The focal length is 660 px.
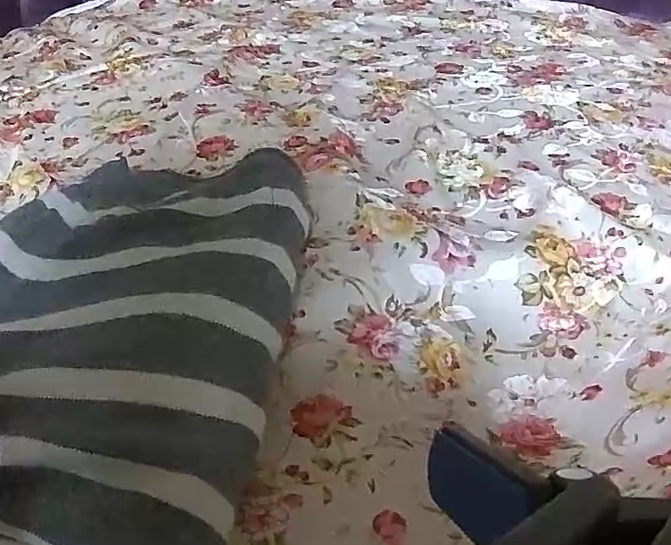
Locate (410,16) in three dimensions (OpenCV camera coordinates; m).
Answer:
(0.081, -0.253, 0.631)

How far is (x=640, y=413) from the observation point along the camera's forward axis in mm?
230

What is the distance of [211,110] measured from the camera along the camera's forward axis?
45.0cm

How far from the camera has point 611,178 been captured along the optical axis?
37.0cm

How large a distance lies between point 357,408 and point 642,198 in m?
0.215

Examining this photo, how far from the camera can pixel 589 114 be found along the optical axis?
1.427ft

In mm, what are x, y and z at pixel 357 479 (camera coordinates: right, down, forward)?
(9, 73, 230)

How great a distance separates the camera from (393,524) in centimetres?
21.6

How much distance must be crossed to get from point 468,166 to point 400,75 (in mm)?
148

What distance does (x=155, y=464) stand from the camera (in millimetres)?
195

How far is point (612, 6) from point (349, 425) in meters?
0.615

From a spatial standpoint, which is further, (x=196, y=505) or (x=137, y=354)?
(x=137, y=354)

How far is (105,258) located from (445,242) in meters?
0.161

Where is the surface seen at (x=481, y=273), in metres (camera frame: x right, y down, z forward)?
(0.070, 0.000, 0.316)

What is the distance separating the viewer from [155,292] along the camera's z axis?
0.246m

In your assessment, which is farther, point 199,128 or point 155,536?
point 199,128

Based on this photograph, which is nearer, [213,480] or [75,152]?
[213,480]

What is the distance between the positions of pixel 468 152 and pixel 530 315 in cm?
13.5

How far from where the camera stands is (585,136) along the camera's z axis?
1.341 ft

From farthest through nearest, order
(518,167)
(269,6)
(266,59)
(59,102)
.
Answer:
(269,6)
(266,59)
(59,102)
(518,167)

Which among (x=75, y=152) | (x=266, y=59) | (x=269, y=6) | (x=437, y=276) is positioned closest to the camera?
(x=437, y=276)

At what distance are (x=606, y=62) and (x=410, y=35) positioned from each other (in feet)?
0.594

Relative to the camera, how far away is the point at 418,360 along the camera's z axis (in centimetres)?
28.4
